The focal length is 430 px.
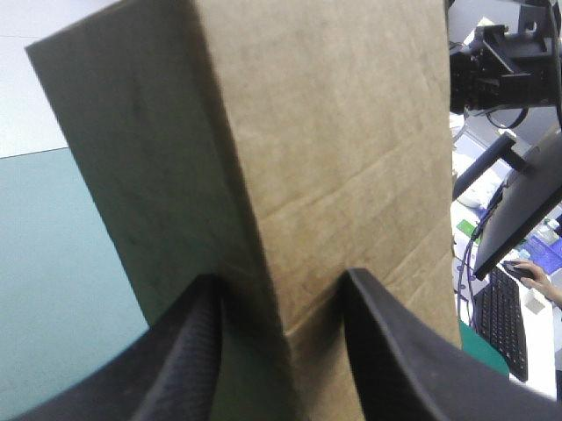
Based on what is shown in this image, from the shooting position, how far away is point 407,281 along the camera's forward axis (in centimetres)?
15.3

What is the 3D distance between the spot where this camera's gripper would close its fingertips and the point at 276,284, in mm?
24

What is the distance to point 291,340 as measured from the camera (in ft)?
0.346

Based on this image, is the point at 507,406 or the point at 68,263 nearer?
the point at 507,406

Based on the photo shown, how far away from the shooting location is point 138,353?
0.079 metres

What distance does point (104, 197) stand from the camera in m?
0.147

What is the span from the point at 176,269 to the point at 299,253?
0.045 meters

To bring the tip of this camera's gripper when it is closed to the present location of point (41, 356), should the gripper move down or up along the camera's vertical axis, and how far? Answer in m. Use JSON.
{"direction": "down", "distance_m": 0.121}

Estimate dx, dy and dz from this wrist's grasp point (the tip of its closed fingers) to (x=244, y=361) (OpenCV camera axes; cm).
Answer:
(-1.1, 1.8, 0.4)

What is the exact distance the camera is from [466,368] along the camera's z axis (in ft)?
0.232

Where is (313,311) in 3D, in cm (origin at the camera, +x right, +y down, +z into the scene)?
(0.9, 3.1, 11.1)

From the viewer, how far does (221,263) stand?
0.106 meters

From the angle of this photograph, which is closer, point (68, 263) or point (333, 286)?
point (333, 286)

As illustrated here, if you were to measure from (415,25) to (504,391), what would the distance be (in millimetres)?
110

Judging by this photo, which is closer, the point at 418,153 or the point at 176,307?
the point at 176,307

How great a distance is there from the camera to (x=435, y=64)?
0.497ft

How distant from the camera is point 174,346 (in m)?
0.081

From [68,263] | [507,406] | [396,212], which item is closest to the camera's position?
[507,406]

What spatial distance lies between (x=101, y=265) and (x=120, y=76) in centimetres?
44.2

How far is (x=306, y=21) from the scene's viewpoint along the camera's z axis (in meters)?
0.097

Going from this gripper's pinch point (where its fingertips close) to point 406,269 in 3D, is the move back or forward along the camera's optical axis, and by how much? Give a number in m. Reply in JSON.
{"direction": "forward", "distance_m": 0.031}

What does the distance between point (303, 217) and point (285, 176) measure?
12 mm

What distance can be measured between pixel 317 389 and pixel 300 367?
13mm

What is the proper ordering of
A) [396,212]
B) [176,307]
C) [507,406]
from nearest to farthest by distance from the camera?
1. [507,406]
2. [176,307]
3. [396,212]

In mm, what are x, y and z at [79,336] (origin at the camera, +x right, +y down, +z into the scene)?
(-193, 144, 427)

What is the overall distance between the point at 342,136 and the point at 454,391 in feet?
0.214

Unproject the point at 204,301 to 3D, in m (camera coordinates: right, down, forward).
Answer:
(-0.017, 0.026, 0.099)
